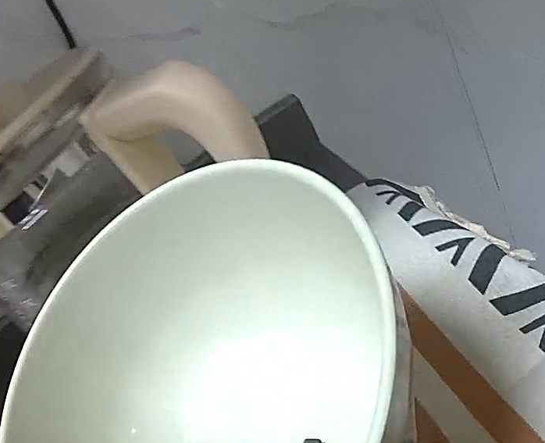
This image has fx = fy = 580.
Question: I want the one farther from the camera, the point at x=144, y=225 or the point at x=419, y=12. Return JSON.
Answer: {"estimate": "point at x=419, y=12"}

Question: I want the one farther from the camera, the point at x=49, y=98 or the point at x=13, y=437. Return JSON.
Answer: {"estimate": "point at x=49, y=98"}

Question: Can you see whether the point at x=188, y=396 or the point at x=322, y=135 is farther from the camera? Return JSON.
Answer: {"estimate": "point at x=322, y=135"}

